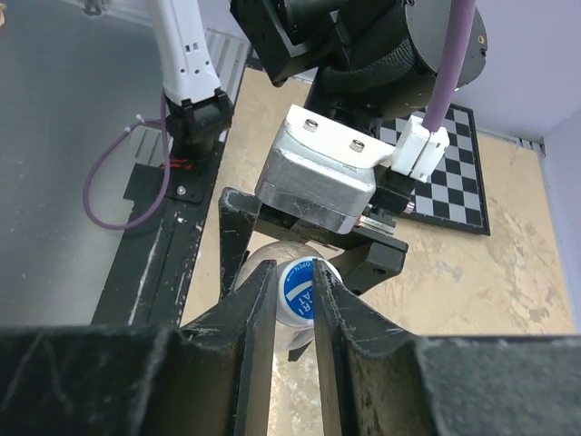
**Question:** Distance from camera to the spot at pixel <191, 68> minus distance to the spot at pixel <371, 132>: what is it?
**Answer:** Just about 21.5 cm.

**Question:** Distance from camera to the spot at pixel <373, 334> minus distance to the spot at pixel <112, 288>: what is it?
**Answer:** Just about -41.6 cm.

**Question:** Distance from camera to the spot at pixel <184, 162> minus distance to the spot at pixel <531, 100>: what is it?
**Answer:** Just about -20.6 cm.

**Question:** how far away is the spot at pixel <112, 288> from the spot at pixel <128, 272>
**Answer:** It's about 3.0 cm.

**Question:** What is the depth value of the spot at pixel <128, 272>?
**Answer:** Estimated at 50.4 cm.

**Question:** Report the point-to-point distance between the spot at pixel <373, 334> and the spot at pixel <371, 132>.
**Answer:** That's roughly 17.4 cm.

